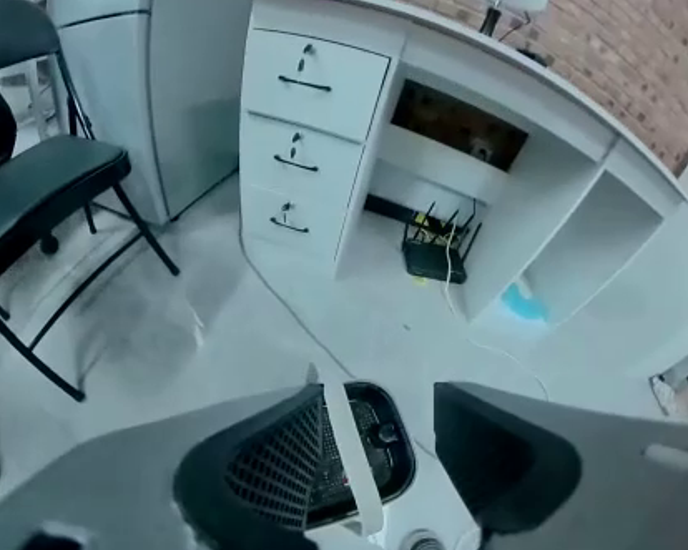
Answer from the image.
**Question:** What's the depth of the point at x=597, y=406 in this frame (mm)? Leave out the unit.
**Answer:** 633

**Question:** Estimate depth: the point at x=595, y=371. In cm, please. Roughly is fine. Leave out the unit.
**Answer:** 75

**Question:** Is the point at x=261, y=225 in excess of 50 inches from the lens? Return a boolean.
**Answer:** false

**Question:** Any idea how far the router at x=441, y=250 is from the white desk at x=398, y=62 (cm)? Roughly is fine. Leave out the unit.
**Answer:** 79

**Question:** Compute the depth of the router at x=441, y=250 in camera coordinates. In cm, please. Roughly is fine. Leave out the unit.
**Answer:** 103

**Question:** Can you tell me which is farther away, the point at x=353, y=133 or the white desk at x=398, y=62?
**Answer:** point at x=353, y=133

